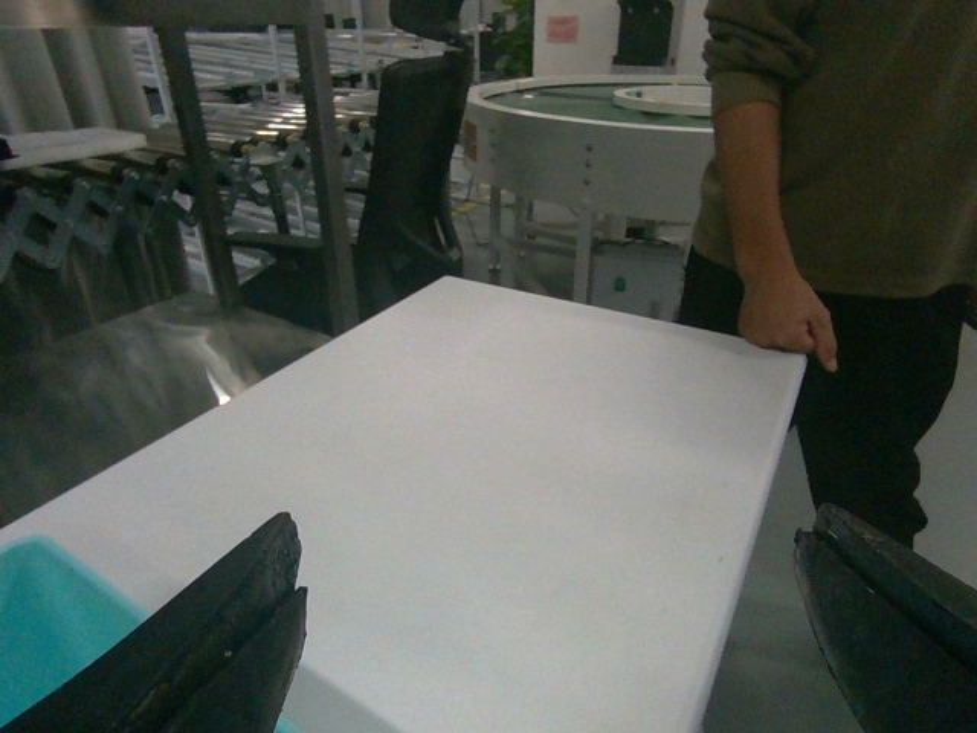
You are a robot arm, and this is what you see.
| left or right from the fingertips to the blue box near (54, 626) | Left. |
| the blue box near (54, 626) range from camera | 32 cm. |
| wrist cam up-down from the gripper's centerline to the blue box near (54, 626) | 20 cm down. |
